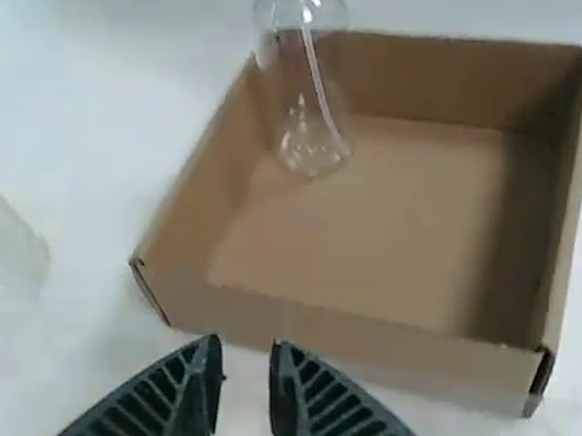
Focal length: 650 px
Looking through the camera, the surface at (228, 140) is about 12.4 inches away.
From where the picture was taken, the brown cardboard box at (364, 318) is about 8.8 inches away.
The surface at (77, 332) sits 11.9 inches from the camera.
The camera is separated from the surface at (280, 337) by 10.2 inches.
